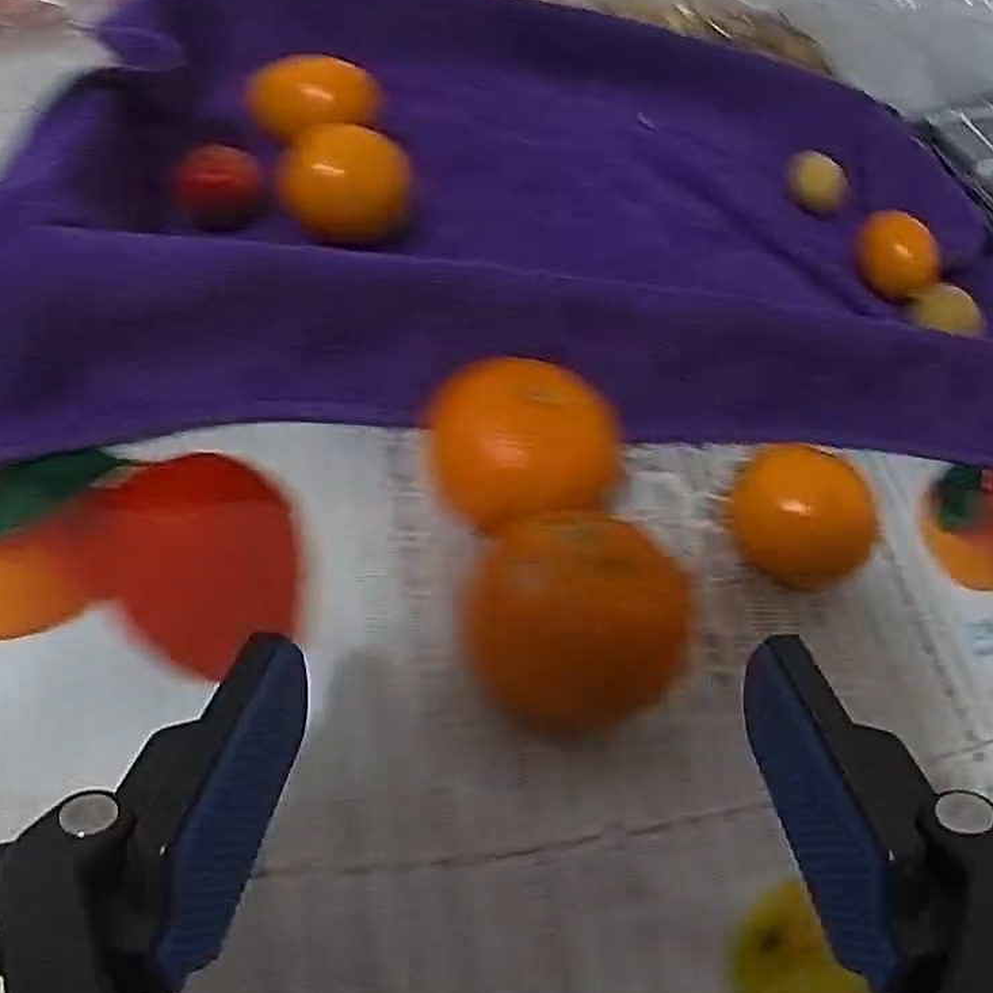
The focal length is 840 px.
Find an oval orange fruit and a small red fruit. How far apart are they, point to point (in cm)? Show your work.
Oval orange fruit: at (798, 507), depth ~ 17.2 cm
Small red fruit: at (218, 188), depth ~ 20.1 cm
Offset across the image ~ 16.0 cm
Depth offset = 20.1 - 17.2 = 2.9 cm
Distance = sqrt(offset across the image**2 + depth offset**2) = sqrt(16.0**2 + 2.9**2) = 16.3 cm
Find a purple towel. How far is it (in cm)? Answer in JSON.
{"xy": [603, 218], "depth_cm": 26.4}
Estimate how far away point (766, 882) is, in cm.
13.4
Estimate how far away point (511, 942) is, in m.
0.117
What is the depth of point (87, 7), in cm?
25.3
